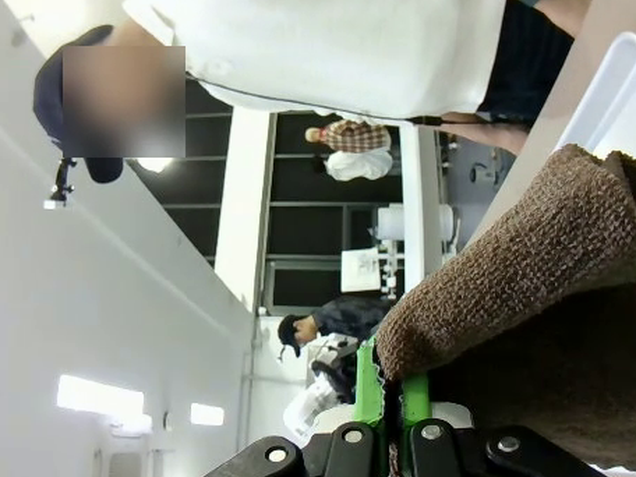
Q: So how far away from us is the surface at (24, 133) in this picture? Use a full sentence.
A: The distance between the lens and the surface at (24, 133) is 2.18m.
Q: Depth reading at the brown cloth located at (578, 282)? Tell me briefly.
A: The brown cloth located at (578, 282) sits 0.11m from the camera.
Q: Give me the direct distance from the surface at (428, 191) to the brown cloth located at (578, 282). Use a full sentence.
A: Measured point to point, the surface at (428, 191) and the brown cloth located at (578, 282) are 2.11m apart.
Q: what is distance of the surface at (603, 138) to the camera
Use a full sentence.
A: From where the picture was taken, the surface at (603, 138) is about 0.46m away.
